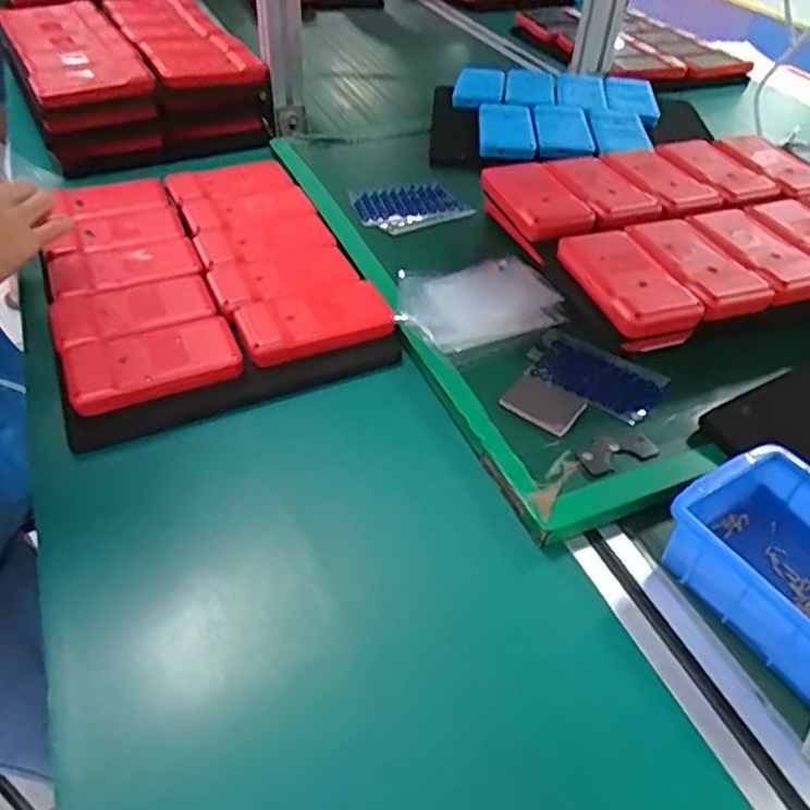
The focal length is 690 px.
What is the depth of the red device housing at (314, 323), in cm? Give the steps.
Opposite edges: (241, 340), (387, 303)
True size ≈ 12.0 cm
Size in the image = √((387 − 241)² + (340 − 303)²) = 151 px
Distance from the camera = focal length × true size ÷ size in the image = 690 × 12.0 ÷ 151 = 54.8 cm
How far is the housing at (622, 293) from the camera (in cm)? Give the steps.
Opposite edges: (580, 235), (684, 337)
True size ≈ 11.2 cm
Size in the image = √((684 − 580)² + (337 − 235)²) = 146 px
Distance from the camera = focal length × true size ÷ size in the image = 690 × 11.2 ÷ 146 = 52.9 cm
